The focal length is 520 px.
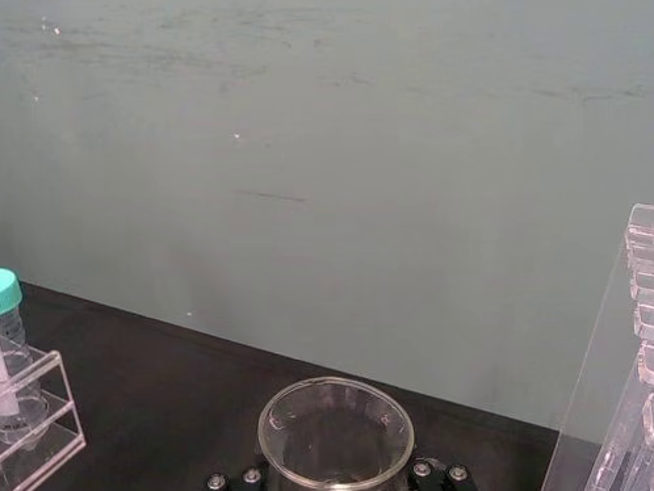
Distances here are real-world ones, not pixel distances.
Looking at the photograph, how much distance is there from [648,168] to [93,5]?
0.771 meters

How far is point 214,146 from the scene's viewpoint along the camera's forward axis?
0.785 meters

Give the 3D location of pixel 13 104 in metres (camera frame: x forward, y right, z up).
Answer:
(0.905, -0.559, 0.252)

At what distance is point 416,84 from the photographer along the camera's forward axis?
629 mm

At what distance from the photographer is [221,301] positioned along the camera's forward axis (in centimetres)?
93.2

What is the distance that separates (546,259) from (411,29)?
32.9 cm

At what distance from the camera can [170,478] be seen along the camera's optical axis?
306mm

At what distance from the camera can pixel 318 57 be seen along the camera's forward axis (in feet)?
2.174

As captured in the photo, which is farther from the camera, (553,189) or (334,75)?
(334,75)

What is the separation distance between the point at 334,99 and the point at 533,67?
24.2cm

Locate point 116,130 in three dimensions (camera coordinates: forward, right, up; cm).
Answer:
(84.4, -34.8, 19.0)

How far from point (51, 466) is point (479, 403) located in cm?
67.4

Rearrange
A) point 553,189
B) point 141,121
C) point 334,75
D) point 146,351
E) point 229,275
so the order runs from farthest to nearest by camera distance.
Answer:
point 229,275, point 141,121, point 334,75, point 553,189, point 146,351

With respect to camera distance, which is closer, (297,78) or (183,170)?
(297,78)

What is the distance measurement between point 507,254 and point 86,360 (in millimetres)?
517

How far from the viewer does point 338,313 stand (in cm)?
84.3

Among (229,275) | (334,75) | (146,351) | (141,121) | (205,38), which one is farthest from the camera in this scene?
(229,275)

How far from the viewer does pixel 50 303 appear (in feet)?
1.542

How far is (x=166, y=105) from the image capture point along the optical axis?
786mm

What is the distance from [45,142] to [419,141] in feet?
2.224

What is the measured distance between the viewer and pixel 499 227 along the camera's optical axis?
67.0cm

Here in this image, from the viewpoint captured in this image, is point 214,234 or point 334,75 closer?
point 334,75

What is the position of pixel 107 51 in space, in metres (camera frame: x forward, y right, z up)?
(0.785, -0.338, 0.298)
